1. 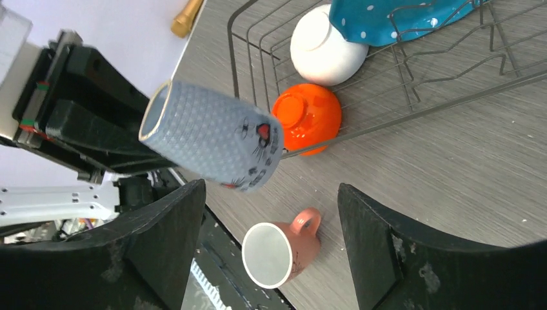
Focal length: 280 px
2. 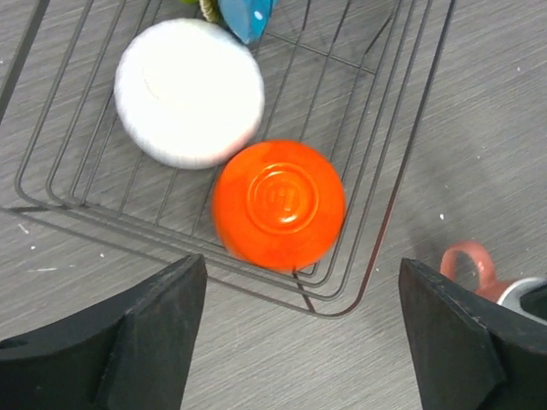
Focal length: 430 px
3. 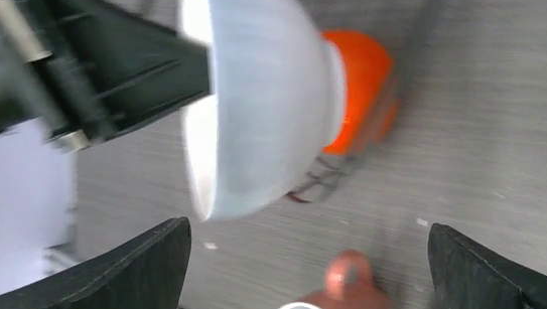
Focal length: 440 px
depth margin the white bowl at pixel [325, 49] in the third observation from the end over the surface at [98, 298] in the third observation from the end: 12.1 inches.
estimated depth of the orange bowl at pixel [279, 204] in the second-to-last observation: 11.9 inches.
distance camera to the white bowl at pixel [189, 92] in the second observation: 11.8 inches.
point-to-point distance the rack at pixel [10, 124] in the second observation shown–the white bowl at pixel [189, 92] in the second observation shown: 7.2 inches.
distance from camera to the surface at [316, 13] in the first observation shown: 14.7 inches.
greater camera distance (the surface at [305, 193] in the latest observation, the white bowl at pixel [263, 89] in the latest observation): The surface at [305, 193] in the latest observation.
